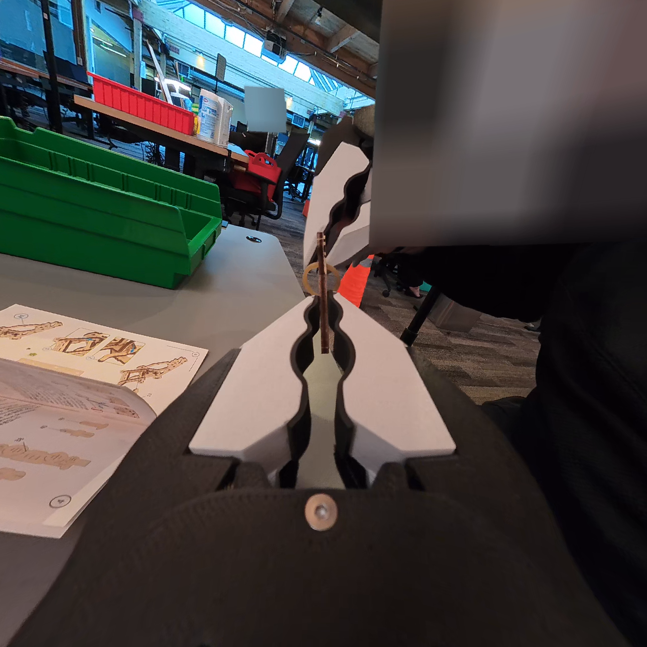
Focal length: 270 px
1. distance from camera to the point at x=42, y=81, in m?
2.810 metres
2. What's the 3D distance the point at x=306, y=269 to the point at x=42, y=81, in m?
4.640 metres
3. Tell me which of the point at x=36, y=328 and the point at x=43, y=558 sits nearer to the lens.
the point at x=43, y=558
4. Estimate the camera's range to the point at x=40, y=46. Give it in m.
4.298 metres
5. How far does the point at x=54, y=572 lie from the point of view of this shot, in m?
0.119 metres
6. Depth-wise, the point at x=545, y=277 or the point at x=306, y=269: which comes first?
the point at x=306, y=269
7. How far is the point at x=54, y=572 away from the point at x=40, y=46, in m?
7.531 metres
